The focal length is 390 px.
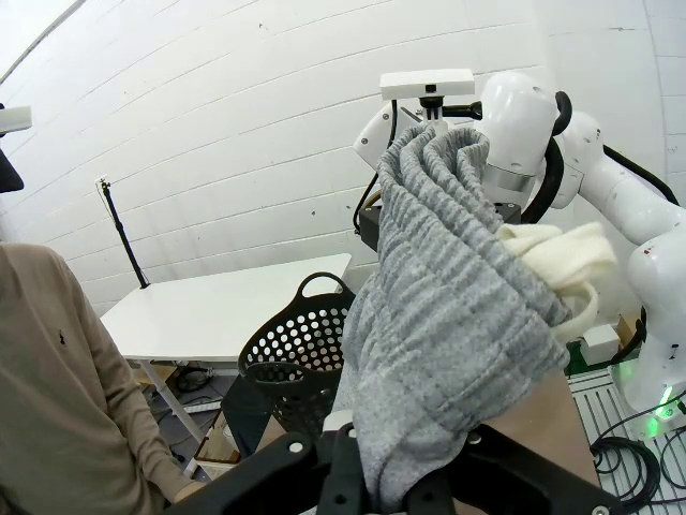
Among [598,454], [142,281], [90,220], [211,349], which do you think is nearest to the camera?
[598,454]

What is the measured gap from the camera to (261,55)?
155.4 centimetres

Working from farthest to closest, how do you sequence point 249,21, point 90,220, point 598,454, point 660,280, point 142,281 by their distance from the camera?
point 90,220 > point 142,281 > point 249,21 > point 598,454 > point 660,280

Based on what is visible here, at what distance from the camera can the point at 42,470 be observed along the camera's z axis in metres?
0.325

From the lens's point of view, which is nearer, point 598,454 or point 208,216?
point 598,454

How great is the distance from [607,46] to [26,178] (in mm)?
3498

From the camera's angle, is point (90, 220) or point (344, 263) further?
point (90, 220)

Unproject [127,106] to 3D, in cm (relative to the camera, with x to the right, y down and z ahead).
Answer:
(-113.2, -82.2, 171.8)

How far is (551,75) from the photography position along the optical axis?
1.386 m

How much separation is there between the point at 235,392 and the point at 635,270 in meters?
1.280

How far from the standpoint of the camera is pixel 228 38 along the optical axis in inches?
60.48

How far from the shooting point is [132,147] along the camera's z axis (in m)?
1.805

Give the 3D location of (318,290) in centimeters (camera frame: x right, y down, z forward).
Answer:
(-7.1, 8.9, 122.9)

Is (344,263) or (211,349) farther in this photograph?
(344,263)

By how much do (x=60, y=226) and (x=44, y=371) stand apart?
230.8 centimetres

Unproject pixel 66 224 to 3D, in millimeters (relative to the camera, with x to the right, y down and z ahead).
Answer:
(-1794, -245, 2087)

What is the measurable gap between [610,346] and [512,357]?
1.753m

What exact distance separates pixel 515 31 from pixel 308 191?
1.198 meters

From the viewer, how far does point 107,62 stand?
5.348 ft

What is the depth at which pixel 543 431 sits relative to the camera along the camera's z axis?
53.7 centimetres

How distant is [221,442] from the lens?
65.45 inches

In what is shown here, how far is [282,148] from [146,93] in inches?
31.77

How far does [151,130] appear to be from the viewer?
1.754 m
